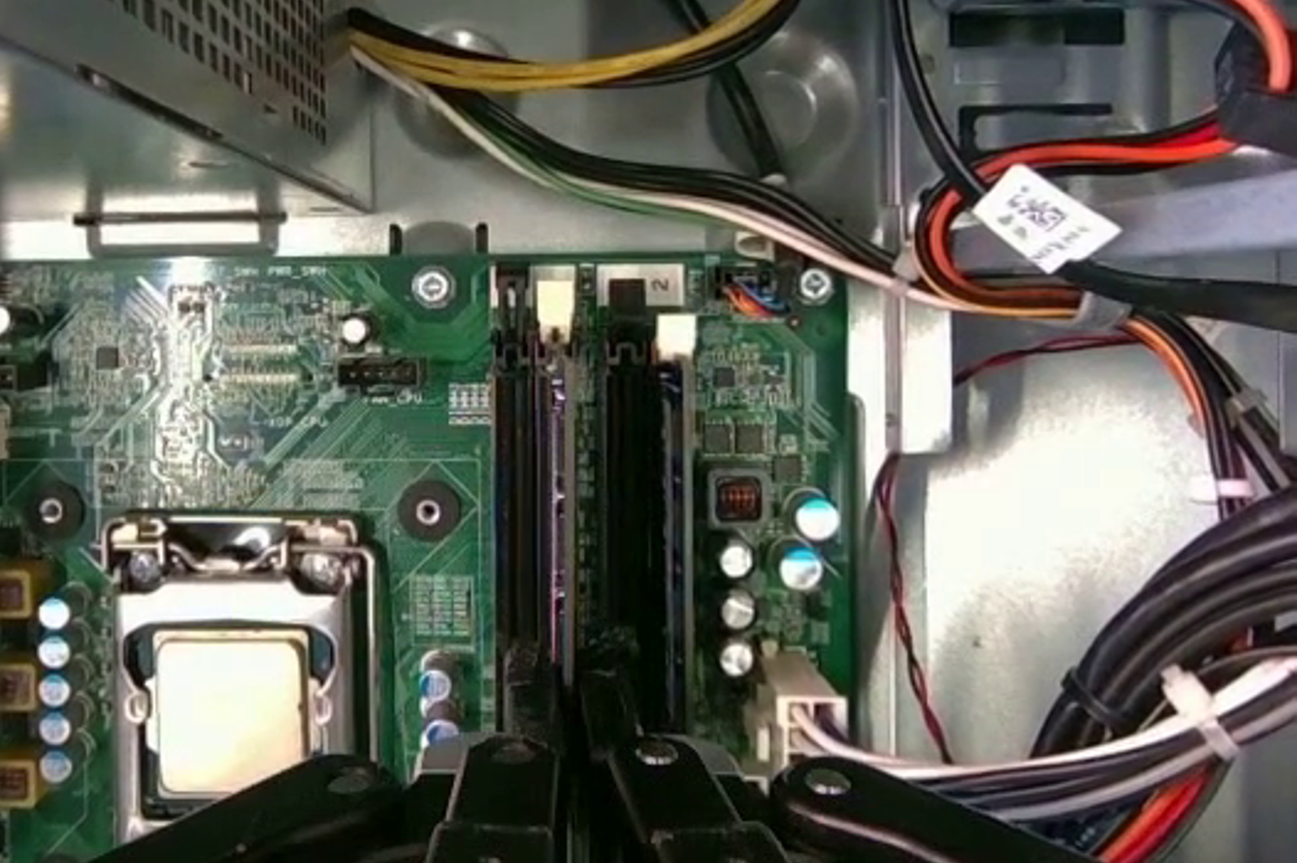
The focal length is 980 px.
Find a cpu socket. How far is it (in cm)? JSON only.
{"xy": [225, 699], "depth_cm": 18.5}
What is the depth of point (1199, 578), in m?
0.133
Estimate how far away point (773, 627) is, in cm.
17.8
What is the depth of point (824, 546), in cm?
18.1
